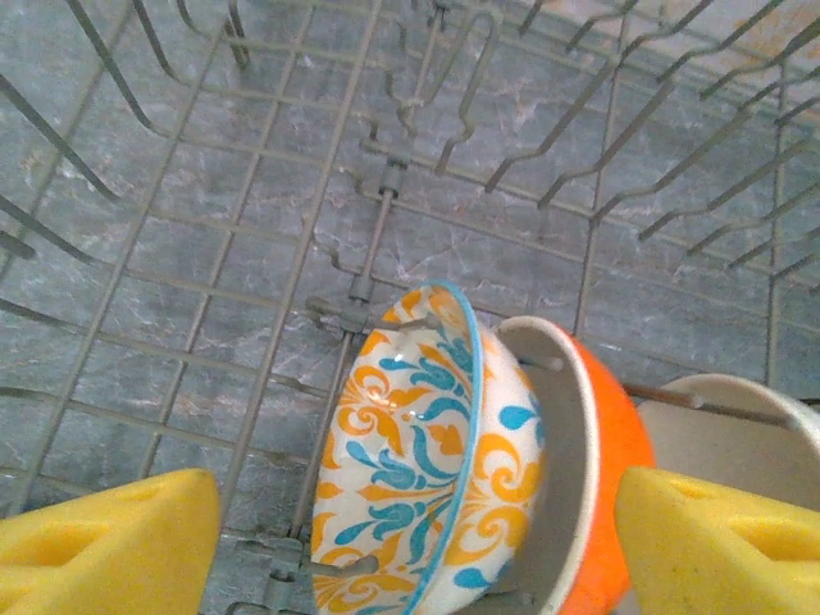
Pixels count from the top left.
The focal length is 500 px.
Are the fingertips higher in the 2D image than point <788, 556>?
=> yes
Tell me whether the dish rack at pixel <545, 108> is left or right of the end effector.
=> right
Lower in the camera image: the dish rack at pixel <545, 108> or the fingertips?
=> the fingertips
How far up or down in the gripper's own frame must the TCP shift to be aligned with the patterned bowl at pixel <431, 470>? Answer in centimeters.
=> down 8.8 cm
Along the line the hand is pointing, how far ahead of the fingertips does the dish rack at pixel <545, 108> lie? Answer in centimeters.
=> 27.2 cm
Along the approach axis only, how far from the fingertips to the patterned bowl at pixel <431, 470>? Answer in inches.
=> 3.7 in
